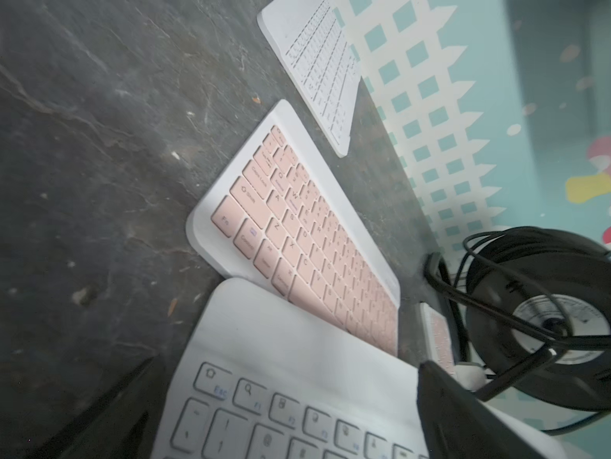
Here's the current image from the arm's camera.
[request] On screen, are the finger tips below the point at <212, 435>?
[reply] no
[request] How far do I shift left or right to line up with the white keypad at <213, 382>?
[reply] 1.2 inches left
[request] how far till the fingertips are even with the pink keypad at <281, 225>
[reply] 3.6 inches
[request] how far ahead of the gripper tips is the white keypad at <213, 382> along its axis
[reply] 0.3 inches
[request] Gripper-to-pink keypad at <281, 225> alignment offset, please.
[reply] 0.2 inches left, then 0.5 inches up
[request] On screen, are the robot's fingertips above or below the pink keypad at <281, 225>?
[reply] below
